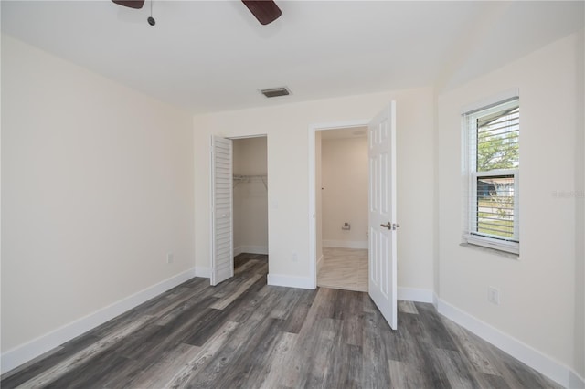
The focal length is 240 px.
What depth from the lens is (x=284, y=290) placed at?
3.07 m

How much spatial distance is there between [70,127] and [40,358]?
1.90m

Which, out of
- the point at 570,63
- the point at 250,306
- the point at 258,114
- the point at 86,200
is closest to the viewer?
the point at 570,63

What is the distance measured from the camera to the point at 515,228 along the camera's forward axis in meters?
1.89

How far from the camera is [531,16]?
1.36m

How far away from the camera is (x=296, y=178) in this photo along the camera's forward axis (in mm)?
3174

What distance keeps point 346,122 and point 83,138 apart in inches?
108

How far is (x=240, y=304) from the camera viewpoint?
2.70 meters

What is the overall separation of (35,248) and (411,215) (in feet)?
11.6

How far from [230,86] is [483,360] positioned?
3334mm

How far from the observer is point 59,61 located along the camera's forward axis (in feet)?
6.68

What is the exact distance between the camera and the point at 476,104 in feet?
6.88

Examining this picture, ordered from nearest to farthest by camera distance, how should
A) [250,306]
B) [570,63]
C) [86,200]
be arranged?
[570,63]
[86,200]
[250,306]

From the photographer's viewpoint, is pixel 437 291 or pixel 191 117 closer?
pixel 437 291

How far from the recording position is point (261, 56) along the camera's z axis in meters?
2.04

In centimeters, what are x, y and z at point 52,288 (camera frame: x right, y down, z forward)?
(-200, 78, 198)

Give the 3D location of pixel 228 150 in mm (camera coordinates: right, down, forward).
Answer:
(-950, -663, 3557)

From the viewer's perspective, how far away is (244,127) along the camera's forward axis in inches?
134

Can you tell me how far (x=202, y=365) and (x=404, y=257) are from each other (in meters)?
2.30

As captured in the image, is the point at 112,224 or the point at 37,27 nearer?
the point at 37,27

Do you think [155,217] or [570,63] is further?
[155,217]

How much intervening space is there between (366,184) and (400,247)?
2518 millimetres

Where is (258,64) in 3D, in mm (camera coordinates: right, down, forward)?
(-314, -1192, 2176)
